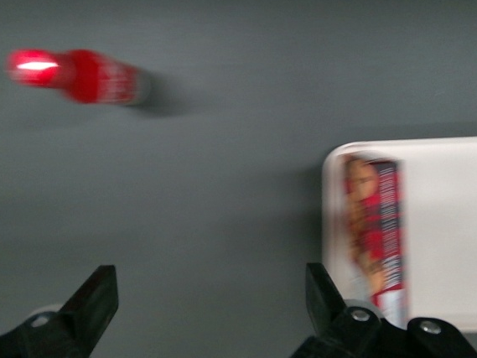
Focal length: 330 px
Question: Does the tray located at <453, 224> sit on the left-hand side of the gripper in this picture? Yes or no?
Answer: no

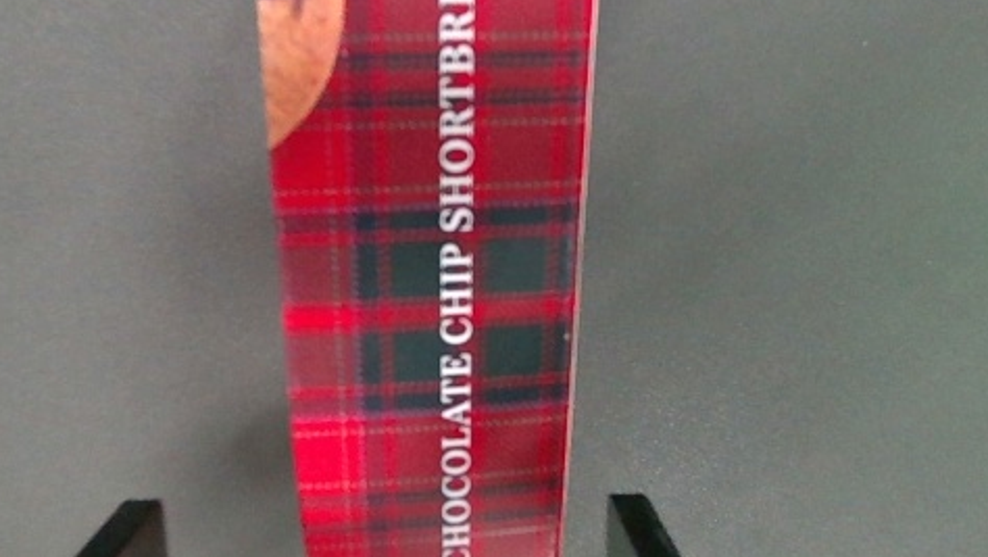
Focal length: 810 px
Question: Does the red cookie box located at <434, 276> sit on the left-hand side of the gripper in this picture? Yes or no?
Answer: no

